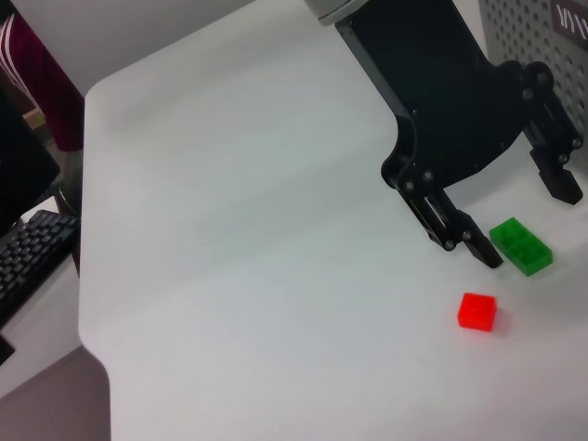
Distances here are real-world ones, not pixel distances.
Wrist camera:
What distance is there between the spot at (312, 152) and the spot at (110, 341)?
197 mm

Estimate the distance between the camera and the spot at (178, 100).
564 mm

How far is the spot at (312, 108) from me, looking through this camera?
468 mm

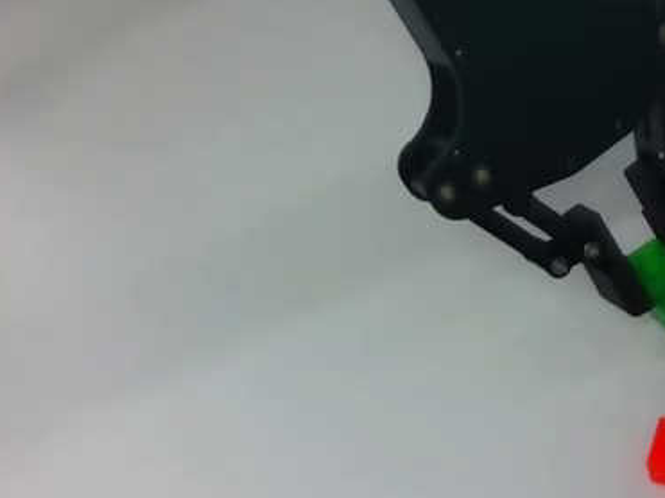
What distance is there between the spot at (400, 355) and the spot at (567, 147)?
119 mm

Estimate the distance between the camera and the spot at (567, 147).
252 mm

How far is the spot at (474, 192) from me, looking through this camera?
252 mm

